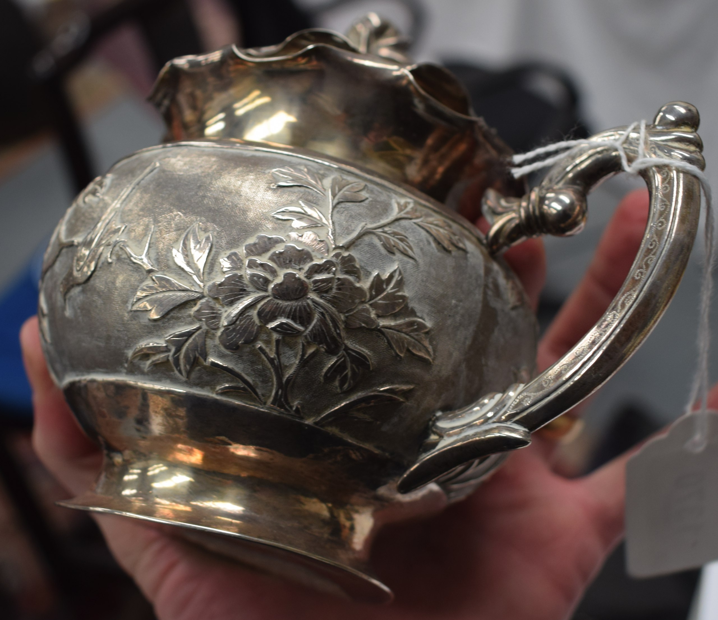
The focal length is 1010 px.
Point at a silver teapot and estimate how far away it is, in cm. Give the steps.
Pixel: (325, 301)
Edge pixels: (74, 412), (697, 141)
Span in pixels = sqrt((697 - 74)^2 + (412 - 141)^2) = 679 px
Real span ≈ 13.8 cm
Depth = focal length * real span / span in pixels = 1010 * 13.8 / 679 = 20.5 cm
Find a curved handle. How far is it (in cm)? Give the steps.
Pixel: (622, 312)
Edge pixels: (464, 484), (691, 105)
Span in pixels = sqrt((691 - 464)^2 + (484 - 105)^2) = 442 px
Real span ≈ 8.5 cm
Depth = focal length * real span / span in pixels = 1010 * 8.5 / 442 = 19.4 cm
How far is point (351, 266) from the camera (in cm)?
19.7
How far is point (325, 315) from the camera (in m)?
0.20
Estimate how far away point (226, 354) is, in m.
0.20
